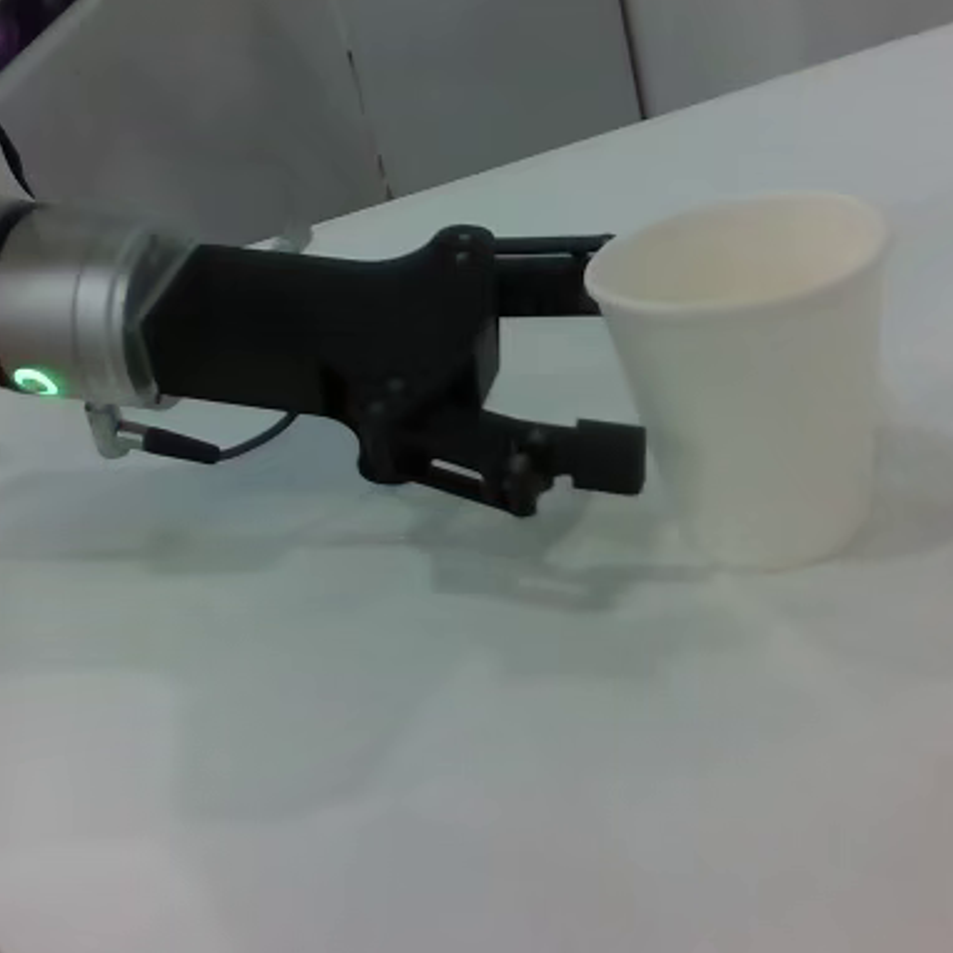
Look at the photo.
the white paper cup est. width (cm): 6.3
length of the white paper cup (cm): 9.8
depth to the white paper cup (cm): 36.3
